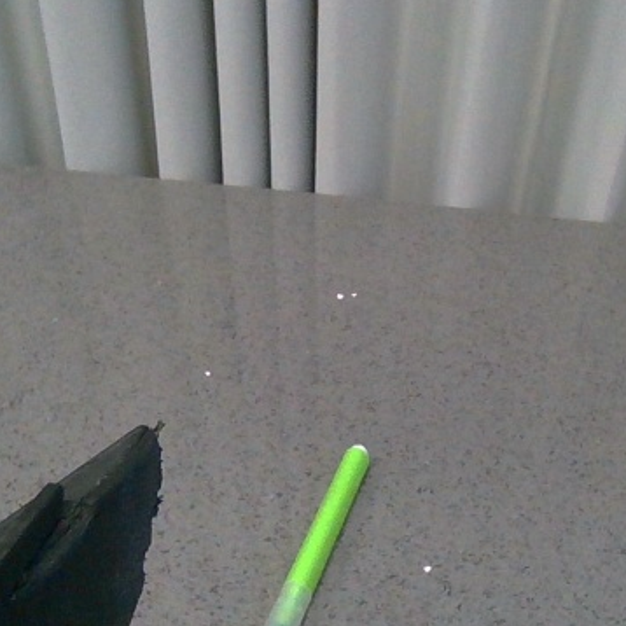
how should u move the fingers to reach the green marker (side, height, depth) 4.1 centimeters to the left, 20.7 centimeters down and 16.2 centimeters forward.
